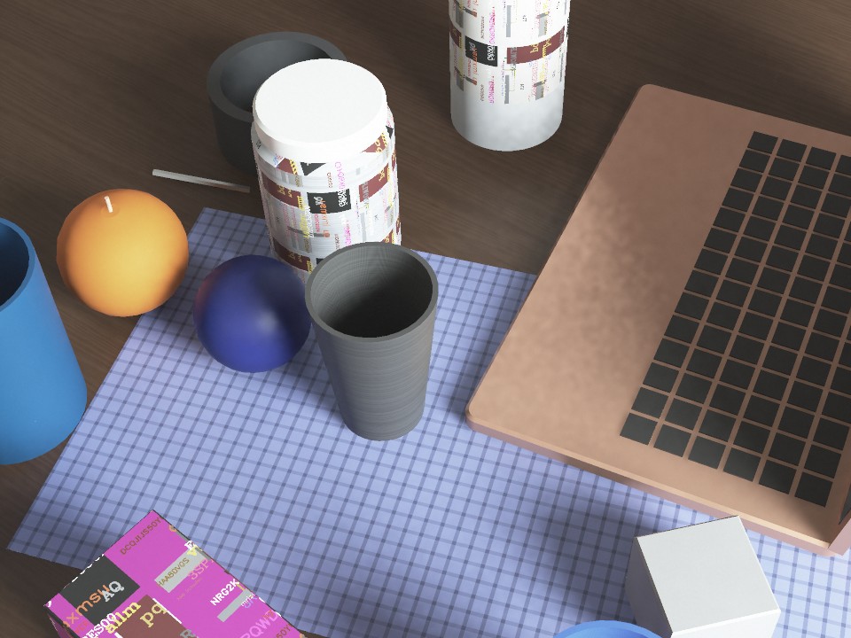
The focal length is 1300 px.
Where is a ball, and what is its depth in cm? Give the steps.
Location: (252, 314)
Opposite edges: (242, 256), (260, 372)
Size in pixels = √((260 − 242)² + (372 − 256)²) = 117 px
Physical size ≈ 6.5 cm
Distance = focal length × physical size / size in pixels = 1300 × 6.5 / 117 = 72.2 cm
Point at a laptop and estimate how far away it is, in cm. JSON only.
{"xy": [696, 322], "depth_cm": 74.5}
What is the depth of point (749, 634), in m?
0.597
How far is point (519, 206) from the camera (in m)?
0.828
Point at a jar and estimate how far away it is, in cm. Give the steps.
Location: (324, 161)
Opposite edges: (258, 181), (395, 157)
Size in pixels = √((395 − 258)² + (181 − 157)²) = 139 px
Physical size ≈ 7.9 cm
Distance = focal length × physical size / size in pixels = 1300 × 7.9 / 139 = 73.9 cm
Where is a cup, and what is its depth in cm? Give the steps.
Location: (375, 308)
Opposite edges: (322, 357), (434, 322)
Size in pixels = √((434 − 322)² + (357 − 322)²) = 117 px
Physical size ≈ 6.1 cm
Distance = focal length × physical size / size in pixels = 1300 × 6.1 / 117 = 67.8 cm
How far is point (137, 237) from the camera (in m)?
0.730
